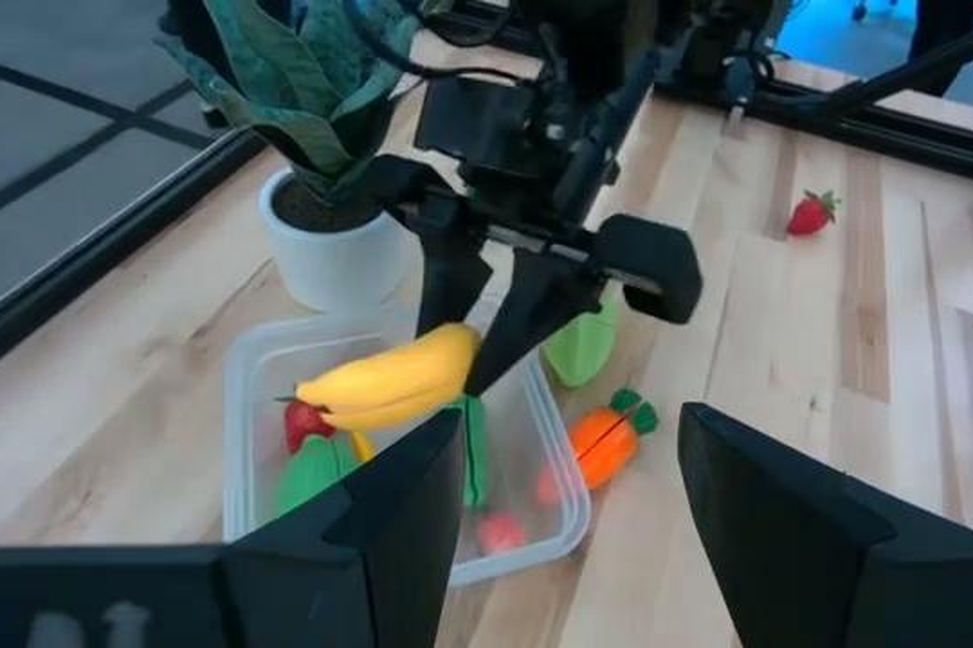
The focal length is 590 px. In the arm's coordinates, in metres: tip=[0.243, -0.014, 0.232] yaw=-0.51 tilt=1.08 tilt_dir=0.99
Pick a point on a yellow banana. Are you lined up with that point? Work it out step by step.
Yellow banana: at (388, 380)
Spot straight below the gripper: below the picture
Gap right in the picture ≈ -0.050 m
Gap up in the picture ≈ 0.091 m
Picture right, in the arm's axes = (cos(yaw), sin(yaw)) = (cos(-0.51), sin(-0.51)) = (0.873, -0.488)
Picture up, in the arm's axes = (-sin(yaw), cos(yaw)) = (0.488, 0.873)
Move = gap right · picture right + gap up · picture up = -0.050 · (0.873, -0.488) + 0.091 · (0.488, 0.873) = (0.001, 0.104) m
Target = tip + move = (0.243, -0.014) + (0.001, 0.104) = (0.244, 0.090) m
Length of the move = √(0.001² + 0.104²) = 0.104 m
Lined up (within 0.02 m)? 0.104 ≥ 0.02, so no
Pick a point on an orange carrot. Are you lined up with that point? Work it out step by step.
Orange carrot: at (599, 443)
Spot straight below the gripper: below the picture
Gap right in the picture ≈ 0.067 m
Gap up in the picture ≈ 0.122 m
Picture right, in the arm's axes = (cos(yaw), sin(yaw)) = (cos(-0.51), sin(-0.51)) = (0.873, -0.488)
Picture up, in the arm's axes = (-sin(yaw), cos(yaw)) = (0.488, 0.873)
Move = gap right · picture right + gap up · picture up = 0.067 · (0.873, -0.488) + 0.122 · (0.488, 0.873) = (0.118, 0.074) m
Target = tip + move = (0.243, -0.014) + (0.118, 0.074) = (0.361, 0.060) m
Length of the move = √(0.118² + 0.074²) = 0.139 m
Lined up (within 0.02 m)? 0.139 ≥ 0.02, so no
